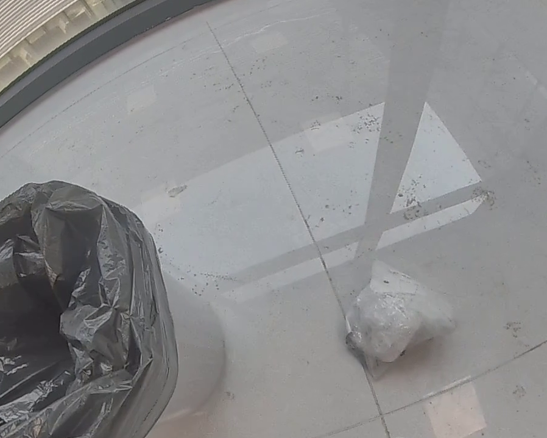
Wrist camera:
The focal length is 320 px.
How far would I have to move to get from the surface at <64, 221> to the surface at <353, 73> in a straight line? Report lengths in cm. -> 52.2cm.
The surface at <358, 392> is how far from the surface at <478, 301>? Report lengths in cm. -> 18.8cm.
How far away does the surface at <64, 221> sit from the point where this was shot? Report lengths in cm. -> 16.6cm.
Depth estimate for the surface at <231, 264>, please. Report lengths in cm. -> 42.3cm.
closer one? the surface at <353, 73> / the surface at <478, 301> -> The surface at <478, 301>.
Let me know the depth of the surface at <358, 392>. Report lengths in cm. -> 32.3cm.
